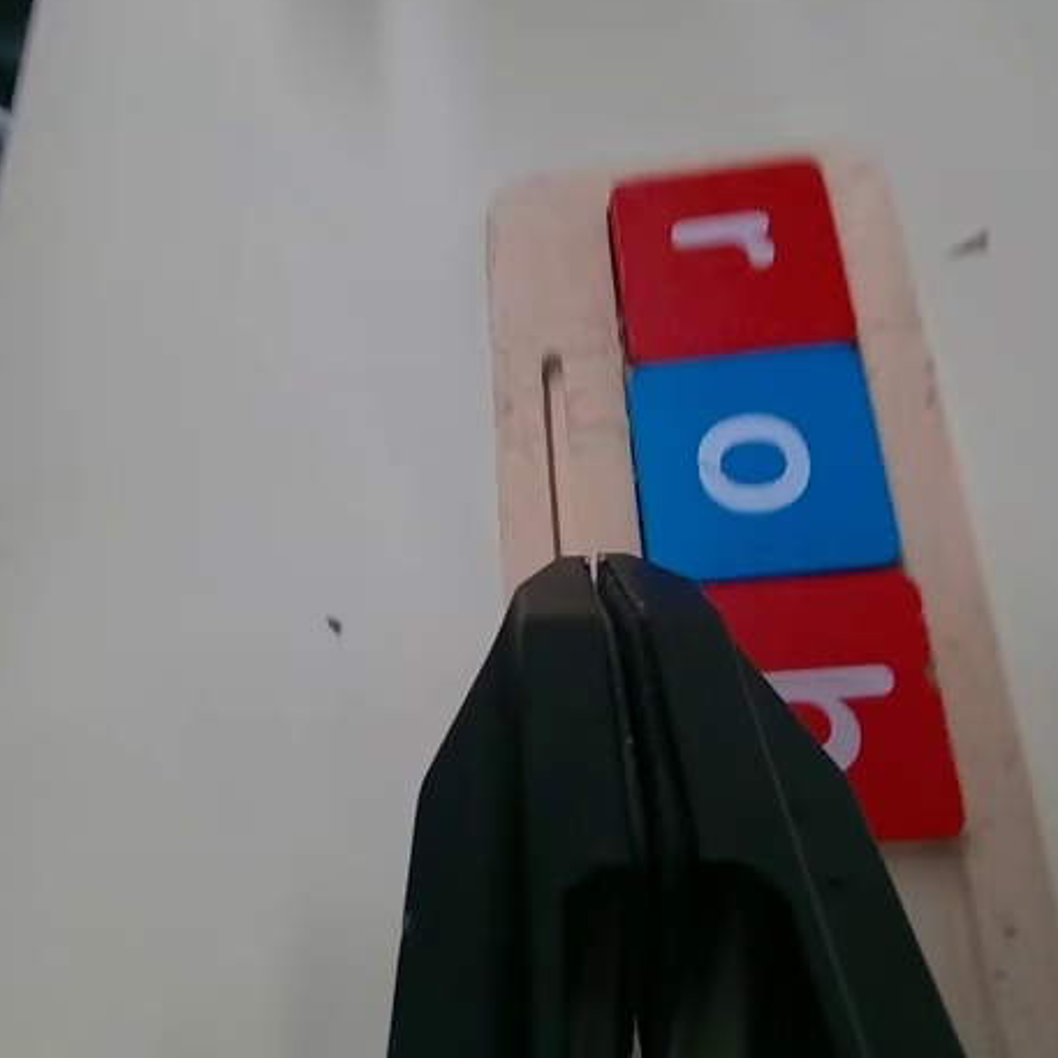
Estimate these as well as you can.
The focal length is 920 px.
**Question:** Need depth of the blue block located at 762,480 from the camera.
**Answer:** 11.2 centimetres.

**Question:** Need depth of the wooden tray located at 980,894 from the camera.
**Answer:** 10.0 centimetres.

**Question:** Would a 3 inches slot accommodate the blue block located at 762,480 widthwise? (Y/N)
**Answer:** Y.

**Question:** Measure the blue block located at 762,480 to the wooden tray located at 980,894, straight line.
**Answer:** 5.2 centimetres.

